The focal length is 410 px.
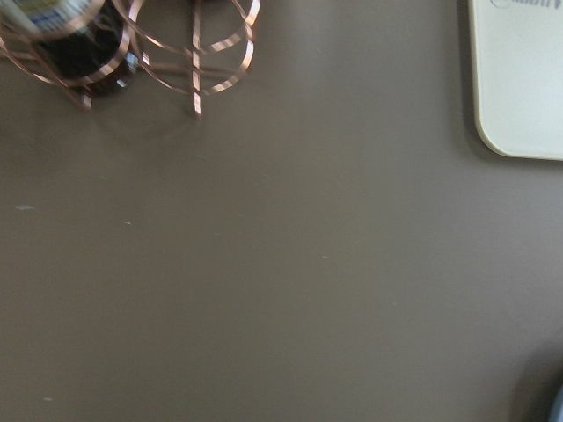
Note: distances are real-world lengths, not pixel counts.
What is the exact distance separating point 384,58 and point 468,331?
268 millimetres

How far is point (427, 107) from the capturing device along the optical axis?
394mm

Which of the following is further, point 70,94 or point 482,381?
point 482,381

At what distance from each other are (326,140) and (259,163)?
66 mm

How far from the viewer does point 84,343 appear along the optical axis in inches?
12.52

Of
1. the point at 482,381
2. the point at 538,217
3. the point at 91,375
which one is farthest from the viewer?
the point at 538,217

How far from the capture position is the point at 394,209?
37.7 centimetres

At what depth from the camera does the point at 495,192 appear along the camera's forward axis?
0.398 meters

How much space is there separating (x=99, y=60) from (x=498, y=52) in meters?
0.373

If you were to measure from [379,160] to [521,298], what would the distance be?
0.626ft

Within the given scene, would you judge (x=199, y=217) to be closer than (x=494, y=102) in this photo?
Yes

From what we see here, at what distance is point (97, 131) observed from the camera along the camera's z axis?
0.335m

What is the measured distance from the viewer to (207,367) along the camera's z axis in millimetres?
333

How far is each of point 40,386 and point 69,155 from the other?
0.591ft

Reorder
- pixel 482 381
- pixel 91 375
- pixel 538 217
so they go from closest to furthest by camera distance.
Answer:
pixel 91 375, pixel 482 381, pixel 538 217

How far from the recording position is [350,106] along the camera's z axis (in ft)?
1.245

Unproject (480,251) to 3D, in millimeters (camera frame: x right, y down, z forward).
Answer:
(189, 36, 388)

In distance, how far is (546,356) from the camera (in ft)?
1.276

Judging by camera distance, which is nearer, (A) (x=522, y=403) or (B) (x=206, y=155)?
(B) (x=206, y=155)

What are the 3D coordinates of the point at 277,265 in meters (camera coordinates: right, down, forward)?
(-0.004, 0.045, 0.352)

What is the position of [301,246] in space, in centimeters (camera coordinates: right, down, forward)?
(1.7, 2.9, 35.7)

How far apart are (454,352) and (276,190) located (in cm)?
21.9

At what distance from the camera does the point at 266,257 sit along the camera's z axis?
351 mm
